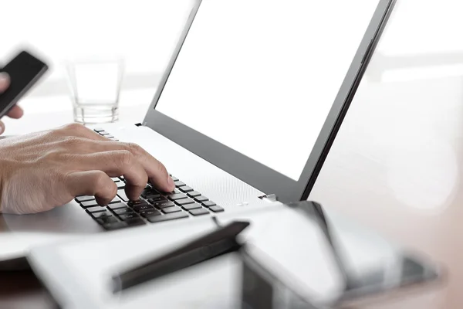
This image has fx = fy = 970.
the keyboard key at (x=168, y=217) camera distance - 33 inches
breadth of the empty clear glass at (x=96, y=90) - 3 inches
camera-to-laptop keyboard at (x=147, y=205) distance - 35 inches
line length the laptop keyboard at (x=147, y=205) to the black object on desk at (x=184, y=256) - 8 inches
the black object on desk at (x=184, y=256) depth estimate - 27 inches
